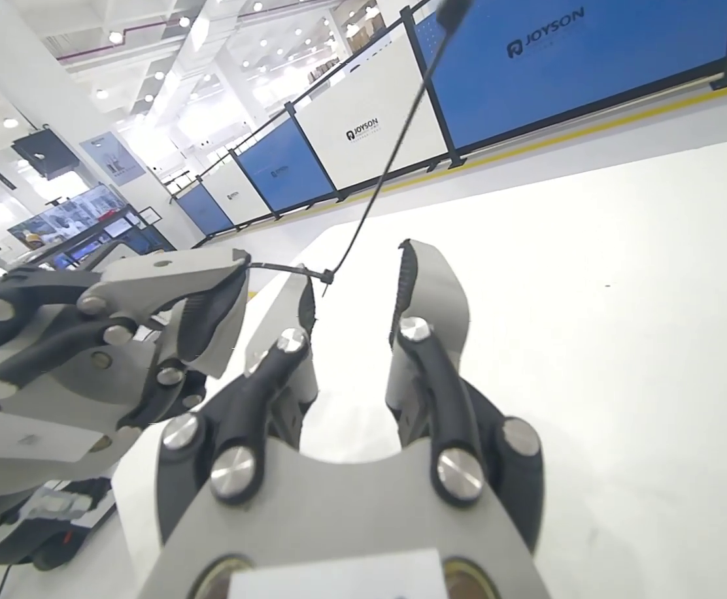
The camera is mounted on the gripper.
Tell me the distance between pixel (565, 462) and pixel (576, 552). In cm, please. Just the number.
4.1
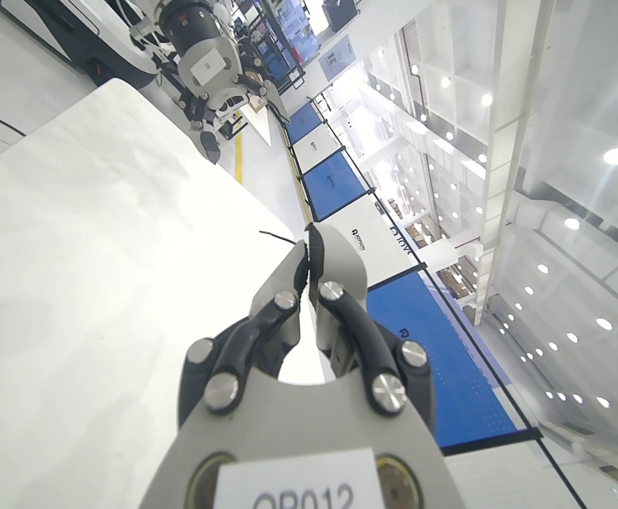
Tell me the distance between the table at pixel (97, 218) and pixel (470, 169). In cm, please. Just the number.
573.7
